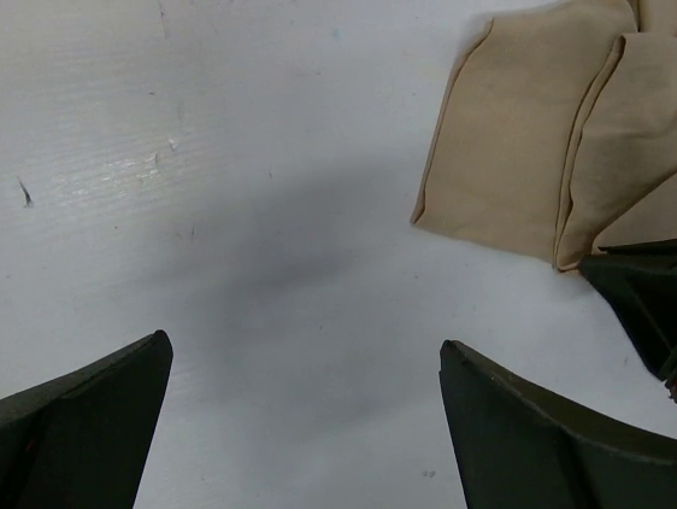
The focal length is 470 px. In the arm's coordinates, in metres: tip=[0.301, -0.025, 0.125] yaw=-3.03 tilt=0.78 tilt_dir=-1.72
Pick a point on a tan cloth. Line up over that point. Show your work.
Tan cloth: pixel (577, 109)
Where the gripper would land: (260, 297)
Offset right in the image: about 0.194 m
Offset up in the image: about 0.113 m
Image right, in the arm's axes = (cos(yaw), sin(yaw)) = (cos(-3.03), sin(-3.03)) = (-0.994, -0.111)
Image up, in the arm's axes = (-sin(yaw), cos(yaw)) = (0.111, -0.994)
Move = offset right * image right + offset up * image up = 0.194 * (-0.994, -0.111) + 0.113 * (0.111, -0.994) = (-0.180, -0.134) m
Target = tip + move = (0.301, -0.025) + (-0.180, -0.134) = (0.121, -0.159) m
Distance to move = sqrt((-0.180)^2 + (-0.134)^2) = 0.224 m
Already lined up (within 0.02 m)? 0.224 >= 0.02, so no
